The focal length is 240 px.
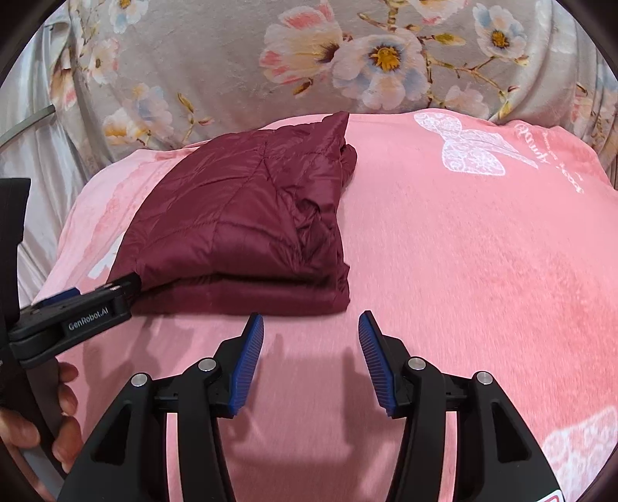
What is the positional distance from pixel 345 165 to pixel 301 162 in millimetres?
133

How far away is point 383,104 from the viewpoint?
45.4 centimetres

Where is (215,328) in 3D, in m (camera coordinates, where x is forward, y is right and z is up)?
(0.173, -0.075, -0.055)

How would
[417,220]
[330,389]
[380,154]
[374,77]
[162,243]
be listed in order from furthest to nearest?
[374,77] → [380,154] → [417,220] → [162,243] → [330,389]

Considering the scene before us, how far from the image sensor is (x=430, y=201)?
9.26 inches

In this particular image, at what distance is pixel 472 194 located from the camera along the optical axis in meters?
0.23

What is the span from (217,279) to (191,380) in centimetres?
10.5

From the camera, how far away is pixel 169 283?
0.558 feet

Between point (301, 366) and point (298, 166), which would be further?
point (298, 166)

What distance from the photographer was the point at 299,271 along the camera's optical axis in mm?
143

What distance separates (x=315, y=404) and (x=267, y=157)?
0.669 feet

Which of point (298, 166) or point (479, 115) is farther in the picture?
point (479, 115)

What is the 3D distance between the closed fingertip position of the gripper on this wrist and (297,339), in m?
0.03

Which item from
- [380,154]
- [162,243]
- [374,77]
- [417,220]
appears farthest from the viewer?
[374,77]

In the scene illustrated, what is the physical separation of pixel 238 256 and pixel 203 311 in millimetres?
71

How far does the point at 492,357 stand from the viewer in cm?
11.0

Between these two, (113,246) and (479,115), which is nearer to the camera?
(113,246)

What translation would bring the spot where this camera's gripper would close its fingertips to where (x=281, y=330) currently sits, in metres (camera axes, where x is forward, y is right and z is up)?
(0.033, -0.022, -0.014)

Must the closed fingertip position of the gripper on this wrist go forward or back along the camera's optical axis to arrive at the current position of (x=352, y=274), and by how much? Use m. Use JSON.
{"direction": "forward", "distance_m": 0.058}

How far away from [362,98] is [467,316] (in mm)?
516

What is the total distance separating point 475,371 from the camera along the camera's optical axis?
0.11 m

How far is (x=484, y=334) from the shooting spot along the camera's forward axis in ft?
0.40

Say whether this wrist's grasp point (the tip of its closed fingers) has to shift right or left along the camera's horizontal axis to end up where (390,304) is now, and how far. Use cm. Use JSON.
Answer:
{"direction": "right", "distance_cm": 5.5}

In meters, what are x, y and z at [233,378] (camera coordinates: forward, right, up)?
(0.071, -0.026, -0.041)

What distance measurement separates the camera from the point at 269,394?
12.9 cm

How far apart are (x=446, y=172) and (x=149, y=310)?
39.2 centimetres

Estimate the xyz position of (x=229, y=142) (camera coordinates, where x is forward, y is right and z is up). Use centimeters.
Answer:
(26.7, -10.3, 14.8)
